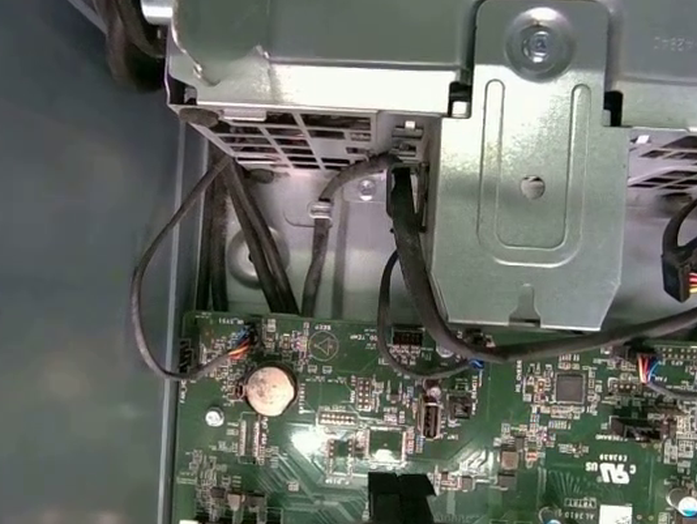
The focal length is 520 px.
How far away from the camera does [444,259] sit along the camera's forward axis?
0.131m

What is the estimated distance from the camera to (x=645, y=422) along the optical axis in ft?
0.678

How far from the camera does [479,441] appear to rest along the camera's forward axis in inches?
8.29

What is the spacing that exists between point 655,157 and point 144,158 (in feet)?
0.560

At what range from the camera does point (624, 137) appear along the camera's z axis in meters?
0.130

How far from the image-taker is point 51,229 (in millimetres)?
135

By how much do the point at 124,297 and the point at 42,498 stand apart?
6.4 centimetres

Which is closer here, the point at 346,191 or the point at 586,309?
the point at 586,309

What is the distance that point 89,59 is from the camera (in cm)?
14.7

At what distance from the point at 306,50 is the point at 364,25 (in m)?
0.016

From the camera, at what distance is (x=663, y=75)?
13.0 cm

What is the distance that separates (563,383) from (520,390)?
0.018 metres

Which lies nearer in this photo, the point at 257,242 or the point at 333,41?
the point at 333,41

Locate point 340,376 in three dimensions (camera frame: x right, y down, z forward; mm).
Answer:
(-3, 48, 214)

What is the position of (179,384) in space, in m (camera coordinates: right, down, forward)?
(-0.072, 0.052, 0.219)

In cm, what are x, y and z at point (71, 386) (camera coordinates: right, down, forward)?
(-7.9, 3.5, 14.7)

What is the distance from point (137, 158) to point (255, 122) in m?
0.050

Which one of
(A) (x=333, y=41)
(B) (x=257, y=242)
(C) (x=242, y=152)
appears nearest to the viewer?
(A) (x=333, y=41)

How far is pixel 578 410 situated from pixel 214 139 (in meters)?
0.177

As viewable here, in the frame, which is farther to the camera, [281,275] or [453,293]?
[281,275]

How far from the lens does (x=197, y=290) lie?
0.229 m

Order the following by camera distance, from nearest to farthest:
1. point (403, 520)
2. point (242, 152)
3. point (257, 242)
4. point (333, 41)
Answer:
1. point (403, 520)
2. point (333, 41)
3. point (242, 152)
4. point (257, 242)

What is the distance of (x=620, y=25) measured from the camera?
13.1cm
